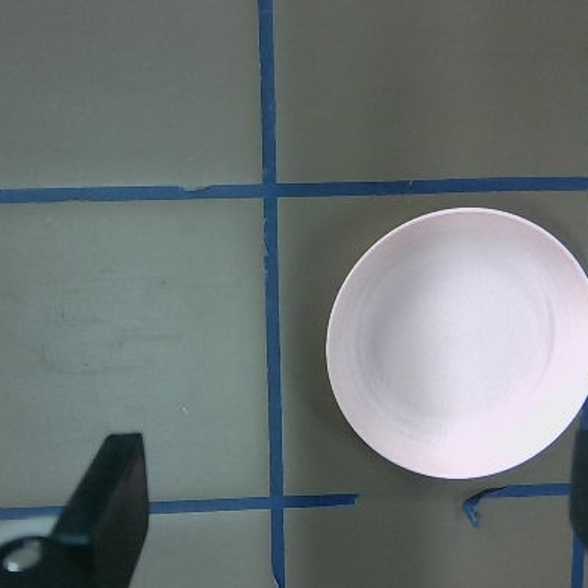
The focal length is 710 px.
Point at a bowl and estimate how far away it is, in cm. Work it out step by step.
Location: (464, 328)
Endpoints: (365, 441), (561, 245)
Size in pixels = sqrt((561 - 365)^2 + (441 - 245)^2) = 277 px
Actual size ≈ 19.5 cm
Depth = focal length * actual size / size in pixels = 710 * 19.5 / 277 = 50.0 cm
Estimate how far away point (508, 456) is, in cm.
52.1
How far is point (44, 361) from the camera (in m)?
0.51
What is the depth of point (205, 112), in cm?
49.0
